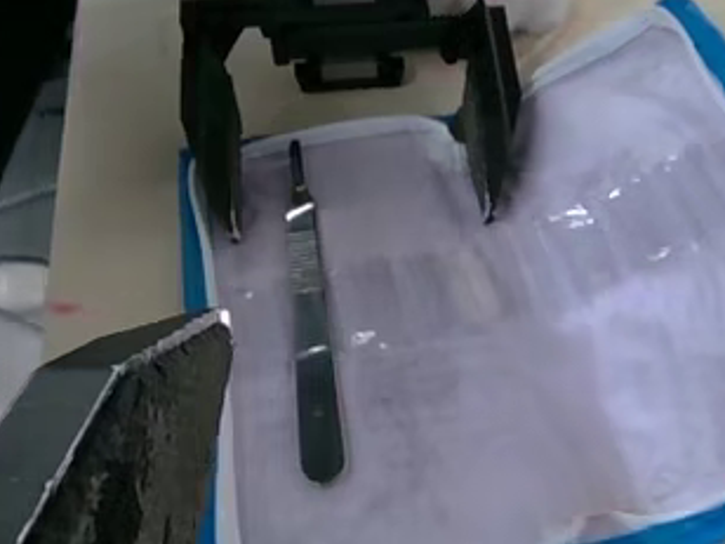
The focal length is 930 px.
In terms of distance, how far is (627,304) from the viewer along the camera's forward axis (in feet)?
0.802

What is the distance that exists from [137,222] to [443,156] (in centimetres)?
9.4

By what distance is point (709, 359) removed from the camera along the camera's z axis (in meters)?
0.230

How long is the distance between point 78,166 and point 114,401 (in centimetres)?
24.0

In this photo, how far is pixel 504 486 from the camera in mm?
211

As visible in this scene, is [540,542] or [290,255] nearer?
[540,542]

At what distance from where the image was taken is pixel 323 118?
31.1 cm

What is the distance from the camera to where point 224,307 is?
248 millimetres

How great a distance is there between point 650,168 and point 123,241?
0.158 metres

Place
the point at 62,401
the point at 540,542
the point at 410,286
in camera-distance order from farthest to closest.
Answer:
the point at 410,286
the point at 540,542
the point at 62,401

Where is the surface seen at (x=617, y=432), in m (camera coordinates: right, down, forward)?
(0.062, 0.039, 0.219)

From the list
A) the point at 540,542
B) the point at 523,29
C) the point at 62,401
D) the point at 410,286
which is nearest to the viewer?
the point at 62,401

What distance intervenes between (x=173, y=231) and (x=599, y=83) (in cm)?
14.3

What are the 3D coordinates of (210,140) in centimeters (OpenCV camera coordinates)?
(-4.3, -3.8, 26.8)

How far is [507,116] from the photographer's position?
27.0 centimetres

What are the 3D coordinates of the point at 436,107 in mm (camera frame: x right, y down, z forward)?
(25, -56, 312)

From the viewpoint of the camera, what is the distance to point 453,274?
25.6cm

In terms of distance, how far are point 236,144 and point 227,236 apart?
32 mm

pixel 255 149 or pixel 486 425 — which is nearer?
pixel 486 425

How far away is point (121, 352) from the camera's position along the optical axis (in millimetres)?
80

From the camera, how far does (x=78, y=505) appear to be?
66 mm

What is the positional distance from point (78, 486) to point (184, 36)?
23.5 cm

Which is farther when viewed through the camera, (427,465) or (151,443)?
(427,465)
